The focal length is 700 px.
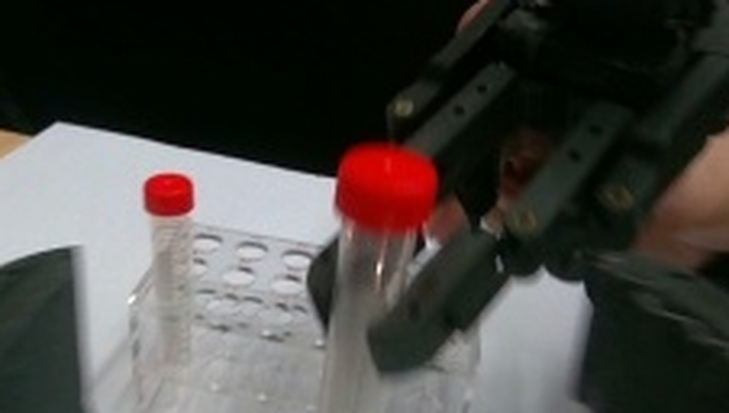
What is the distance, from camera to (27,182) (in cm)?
52.1

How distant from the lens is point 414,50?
104.7 cm

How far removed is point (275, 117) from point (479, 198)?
961 mm

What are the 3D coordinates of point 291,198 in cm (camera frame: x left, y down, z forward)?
(5.8, -0.6, 54.8)

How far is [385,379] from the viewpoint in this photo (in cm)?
17.0

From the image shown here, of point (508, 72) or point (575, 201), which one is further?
point (508, 72)

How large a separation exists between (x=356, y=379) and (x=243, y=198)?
0.38 m

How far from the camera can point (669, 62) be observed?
0.663ft

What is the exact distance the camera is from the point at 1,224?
0.47m

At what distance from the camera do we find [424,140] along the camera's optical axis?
8.17 inches

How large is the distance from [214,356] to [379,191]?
0.621ft

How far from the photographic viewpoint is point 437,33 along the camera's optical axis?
3.350ft

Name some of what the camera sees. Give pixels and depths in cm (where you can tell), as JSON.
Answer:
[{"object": "clear plastic rack", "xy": [295, 356]}, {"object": "held tube", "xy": [366, 317], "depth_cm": 16.9}]

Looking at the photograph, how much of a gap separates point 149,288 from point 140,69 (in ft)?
3.35

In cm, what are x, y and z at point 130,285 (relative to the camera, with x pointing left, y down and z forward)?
(14.7, 4.9, 42.5)

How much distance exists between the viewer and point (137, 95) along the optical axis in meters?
1.27

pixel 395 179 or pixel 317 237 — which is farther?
pixel 317 237

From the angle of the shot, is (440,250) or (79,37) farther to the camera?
(79,37)
